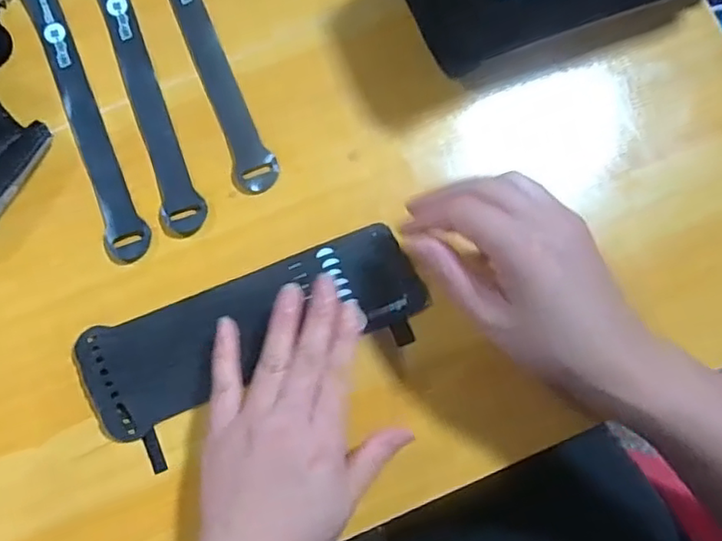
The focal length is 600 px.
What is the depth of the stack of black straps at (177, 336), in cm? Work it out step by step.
Edge pixels: (97, 421), (409, 258)
Real size ≈ 20.9 cm
Size in pixels = √((409 - 97)² + (421 - 258)²) = 352 px
Depth = focal length · real size / size in pixels = 600 · 20.9 / 352 = 35.6 cm
